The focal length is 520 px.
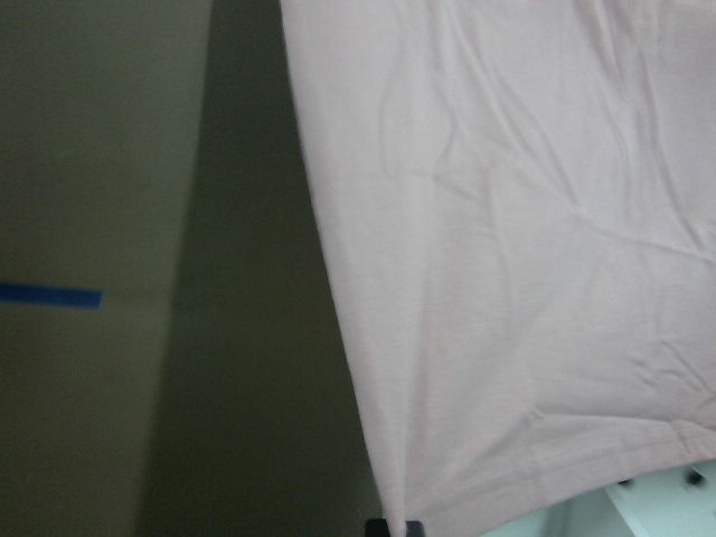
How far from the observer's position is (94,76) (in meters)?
0.299

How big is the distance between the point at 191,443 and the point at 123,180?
0.544 feet

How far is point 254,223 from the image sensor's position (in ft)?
1.058

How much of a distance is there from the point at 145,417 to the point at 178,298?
7.7 centimetres

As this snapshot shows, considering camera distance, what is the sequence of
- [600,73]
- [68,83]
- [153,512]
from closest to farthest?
[68,83] < [153,512] < [600,73]

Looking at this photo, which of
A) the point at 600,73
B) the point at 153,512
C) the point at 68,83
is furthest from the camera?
the point at 600,73

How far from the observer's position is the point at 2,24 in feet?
0.943

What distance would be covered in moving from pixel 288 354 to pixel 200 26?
0.206 m

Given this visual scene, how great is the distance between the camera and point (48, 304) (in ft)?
0.993

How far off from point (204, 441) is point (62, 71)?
23.5 centimetres

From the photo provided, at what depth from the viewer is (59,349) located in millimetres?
306

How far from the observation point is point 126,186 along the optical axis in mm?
307

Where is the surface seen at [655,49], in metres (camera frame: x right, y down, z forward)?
(0.203, -0.152, 0.355)

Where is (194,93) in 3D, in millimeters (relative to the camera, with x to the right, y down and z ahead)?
(-98, -106, 310)

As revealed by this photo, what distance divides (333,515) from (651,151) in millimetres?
323

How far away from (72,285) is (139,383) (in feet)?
0.229

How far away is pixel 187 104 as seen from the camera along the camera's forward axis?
31.0cm

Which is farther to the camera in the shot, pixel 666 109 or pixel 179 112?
pixel 666 109

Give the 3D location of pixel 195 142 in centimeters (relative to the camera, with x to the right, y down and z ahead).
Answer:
(-9.8, -7.7, 31.2)

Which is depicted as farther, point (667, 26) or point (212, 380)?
point (667, 26)

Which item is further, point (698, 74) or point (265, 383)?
point (698, 74)

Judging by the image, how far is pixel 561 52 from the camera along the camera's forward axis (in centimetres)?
34.0

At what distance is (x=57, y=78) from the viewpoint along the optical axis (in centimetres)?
29.6
